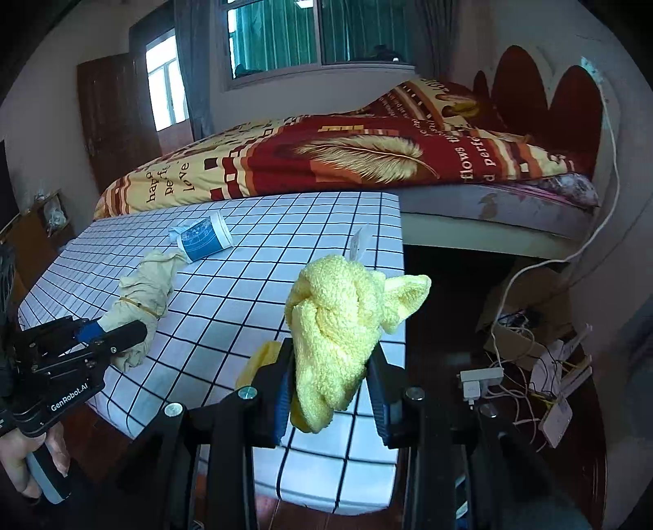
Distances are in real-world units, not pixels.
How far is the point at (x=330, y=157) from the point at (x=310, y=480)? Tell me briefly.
~58.1 cm
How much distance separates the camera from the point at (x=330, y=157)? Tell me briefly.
53.0 cm, roughly.
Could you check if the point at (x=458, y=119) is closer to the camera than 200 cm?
yes
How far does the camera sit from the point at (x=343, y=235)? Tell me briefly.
Estimated at 39.0 cm.
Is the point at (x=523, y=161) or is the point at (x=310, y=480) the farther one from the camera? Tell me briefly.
The point at (x=523, y=161), I'd say.
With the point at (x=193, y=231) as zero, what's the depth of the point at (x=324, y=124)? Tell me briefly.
49.6 cm.
